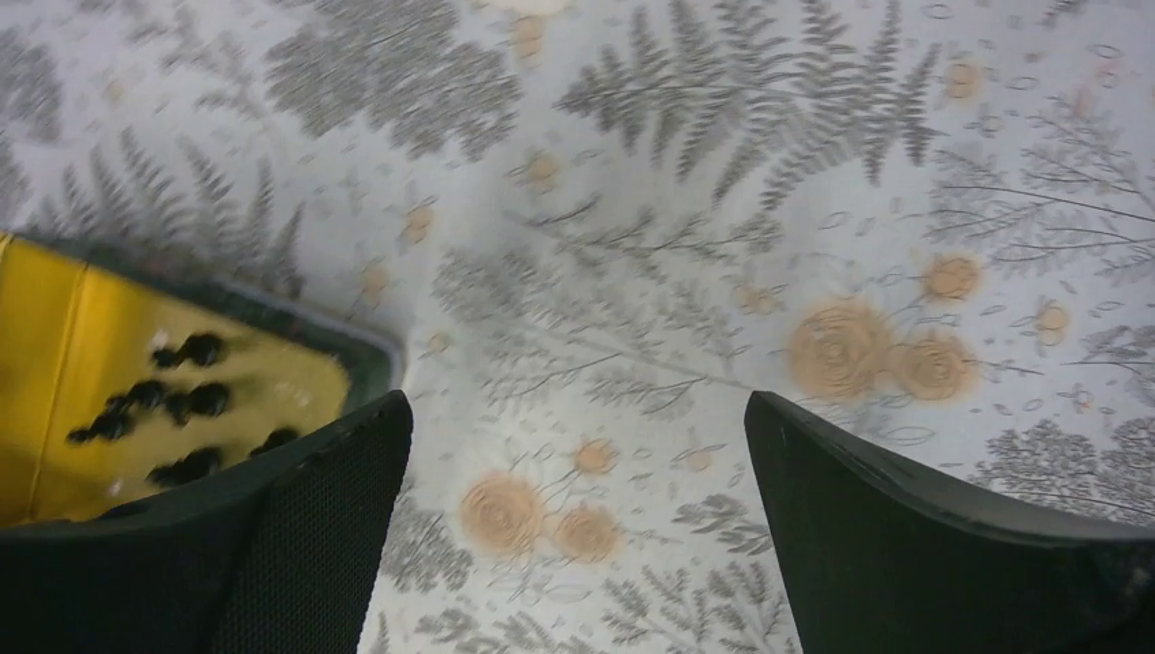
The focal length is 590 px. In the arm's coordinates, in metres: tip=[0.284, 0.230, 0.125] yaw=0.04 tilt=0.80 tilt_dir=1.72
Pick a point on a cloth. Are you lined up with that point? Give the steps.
Cloth: pixel (668, 205)
Going straight down, the gripper lands at: (613, 352)
Gap right in the image ≈ 0.025 m
Gap up in the image ≈ 0.065 m
Image right, in the arm's axes = (cos(yaw), sin(yaw)) = (cos(0.04), sin(0.04)) = (0.999, 0.040)
Image up, in the arm's axes = (-sin(yaw), cos(yaw)) = (-0.040, 0.999)
Move = gap right · image right + gap up · image up = 0.025 · (0.999, 0.040) + 0.065 · (-0.040, 0.999) = (0.022, 0.066) m
Goal = tip + move = (0.284, 0.230) + (0.022, 0.066) = (0.306, 0.296) m
Length of the move = √(0.022² + 0.066²) = 0.070 m
Lined up (within 0.02 m)? 0.070 ≥ 0.02, so no
